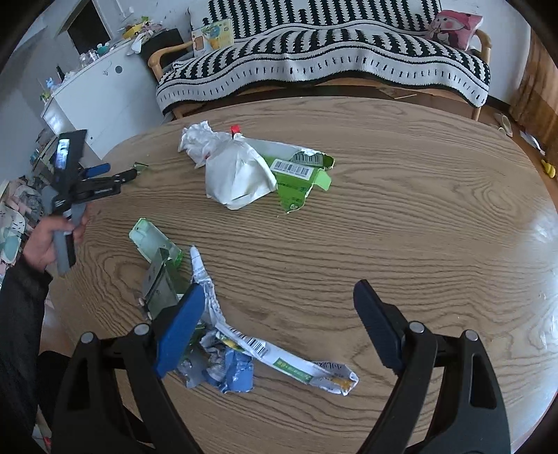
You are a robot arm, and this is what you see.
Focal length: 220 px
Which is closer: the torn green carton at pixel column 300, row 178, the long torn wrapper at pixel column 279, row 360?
The long torn wrapper
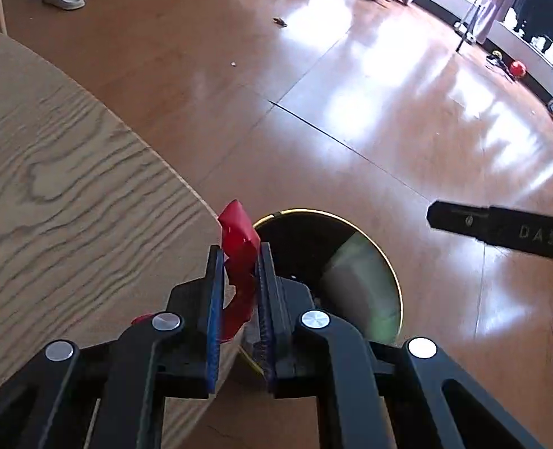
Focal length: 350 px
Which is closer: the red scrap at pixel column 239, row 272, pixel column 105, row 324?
The red scrap at pixel column 239, row 272
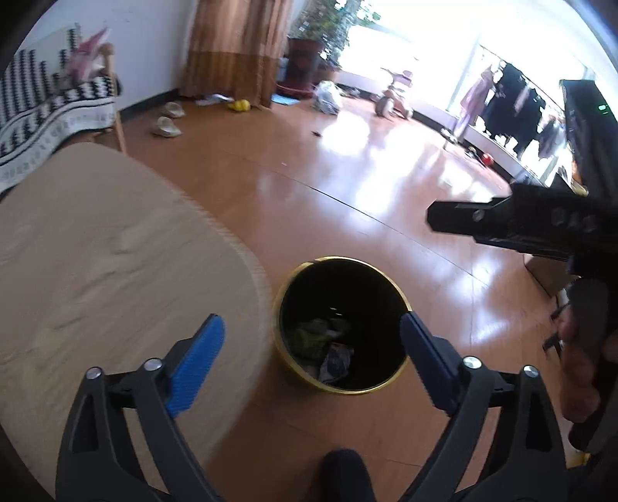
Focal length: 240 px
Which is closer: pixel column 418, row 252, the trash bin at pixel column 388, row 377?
The trash bin at pixel column 388, row 377
